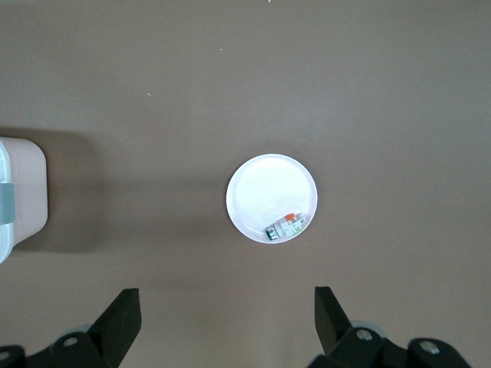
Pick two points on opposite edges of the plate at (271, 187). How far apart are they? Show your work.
Physical size ≈ 18.4 cm
Opposite edges: (226, 198), (317, 198)
Apparent size = 317 − 226 = 91 px
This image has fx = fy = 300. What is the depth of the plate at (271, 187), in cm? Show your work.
Distance = focal length × physical size ÷ apparent size = 300 × 18.4 ÷ 91 = 60.7 cm
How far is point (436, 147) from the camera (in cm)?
60.4
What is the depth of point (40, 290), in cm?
64.5
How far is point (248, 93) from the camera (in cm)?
58.9
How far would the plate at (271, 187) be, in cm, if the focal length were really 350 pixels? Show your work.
Distance = focal length × physical size ÷ apparent size = 350 × 18.4 ÷ 91 = 70.8 cm
